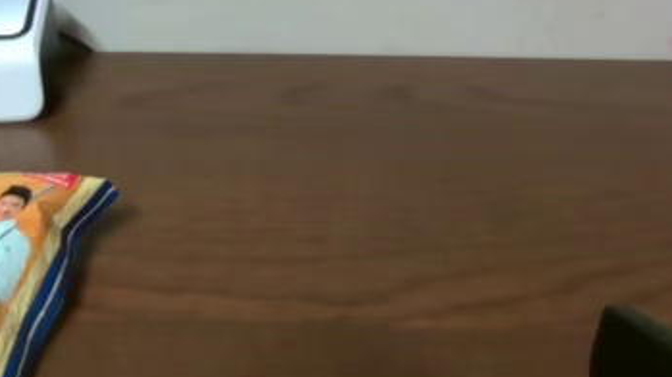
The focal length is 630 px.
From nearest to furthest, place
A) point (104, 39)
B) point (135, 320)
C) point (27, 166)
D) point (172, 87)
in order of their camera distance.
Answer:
point (135, 320), point (27, 166), point (172, 87), point (104, 39)

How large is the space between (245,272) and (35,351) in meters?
0.117

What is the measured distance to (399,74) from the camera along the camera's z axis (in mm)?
578

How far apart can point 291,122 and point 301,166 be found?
0.065m

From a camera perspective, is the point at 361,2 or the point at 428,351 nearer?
the point at 428,351

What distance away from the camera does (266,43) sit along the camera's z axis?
593mm

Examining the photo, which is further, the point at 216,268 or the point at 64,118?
the point at 64,118

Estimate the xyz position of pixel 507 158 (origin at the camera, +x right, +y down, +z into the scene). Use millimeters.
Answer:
(122, -22, 468)

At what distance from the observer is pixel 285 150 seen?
1.506 ft

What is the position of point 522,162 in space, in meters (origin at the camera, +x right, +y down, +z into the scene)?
(0.132, -0.019, 0.467)

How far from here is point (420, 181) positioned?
437 millimetres

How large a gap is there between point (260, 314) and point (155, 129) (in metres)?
0.208

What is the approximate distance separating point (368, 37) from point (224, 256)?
0.315 meters

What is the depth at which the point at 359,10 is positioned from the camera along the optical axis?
1.907 ft

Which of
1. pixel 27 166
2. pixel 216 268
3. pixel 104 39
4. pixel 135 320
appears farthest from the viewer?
pixel 104 39

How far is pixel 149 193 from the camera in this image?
40.5 centimetres

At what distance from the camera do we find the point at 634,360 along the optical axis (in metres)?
0.088

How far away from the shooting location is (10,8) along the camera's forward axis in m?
0.467

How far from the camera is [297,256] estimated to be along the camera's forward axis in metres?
0.366

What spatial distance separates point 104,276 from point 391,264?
162 mm

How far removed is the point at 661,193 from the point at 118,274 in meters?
0.356

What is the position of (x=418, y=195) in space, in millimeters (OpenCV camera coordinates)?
(53, 4, 424)

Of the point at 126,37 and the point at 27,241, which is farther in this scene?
the point at 126,37
